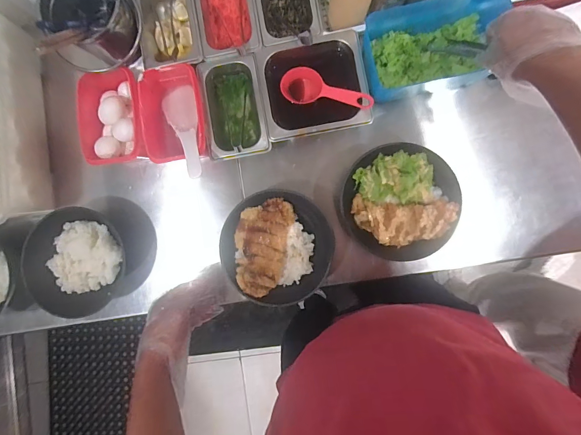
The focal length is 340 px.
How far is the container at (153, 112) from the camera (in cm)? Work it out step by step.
Edge pixels: (164, 66), (180, 160)
Real size: about 16.7 cm
Apparent size = sqrt((180 - 164)^2 + (160 - 66)^2) = 95 px
Depth = focal length * real size / apparent size = 340 * 16.7 / 95 = 59.8 cm
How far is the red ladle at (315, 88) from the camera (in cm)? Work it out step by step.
Edge pixels: (279, 87), (371, 96)
Real size: about 15.5 cm
Apparent size = sqrt((371 - 279)^2 + (96 - 87)^2) = 92 px
Depth = focal length * real size / apparent size = 340 * 15.5 / 92 = 57.3 cm
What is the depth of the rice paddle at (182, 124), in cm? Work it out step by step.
Edge pixels: (177, 86), (194, 179)
Real size: about 16.3 cm
Apparent size = sqrt((194 - 177)^2 + (179 - 86)^2) = 95 px
Depth = focal length * real size / apparent size = 340 * 16.3 / 95 = 58.3 cm
